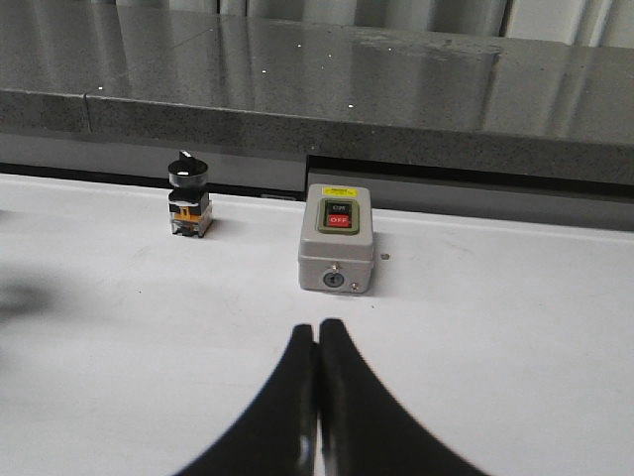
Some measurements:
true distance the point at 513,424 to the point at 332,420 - 26.1 centimeters
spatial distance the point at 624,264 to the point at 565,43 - 70.3 centimeters
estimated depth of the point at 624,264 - 45.8 centimeters
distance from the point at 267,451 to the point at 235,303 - 31.6 centimeters
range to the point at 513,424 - 29.5 centimeters
